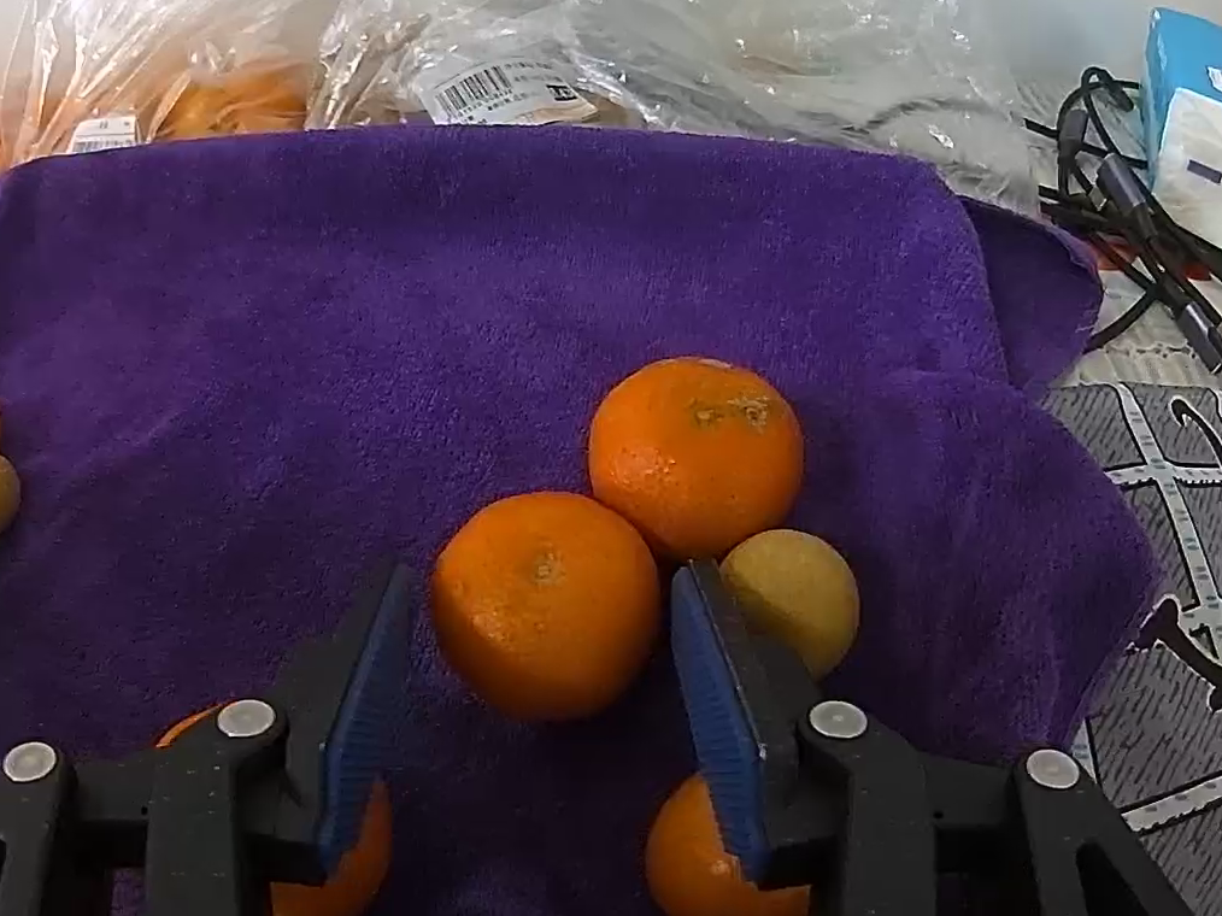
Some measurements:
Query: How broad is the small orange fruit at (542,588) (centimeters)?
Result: Maybe 3.6 cm.
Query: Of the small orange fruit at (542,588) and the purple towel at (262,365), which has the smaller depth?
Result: The small orange fruit.
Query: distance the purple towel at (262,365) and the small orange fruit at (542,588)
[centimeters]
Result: Looks like 11.8 cm.
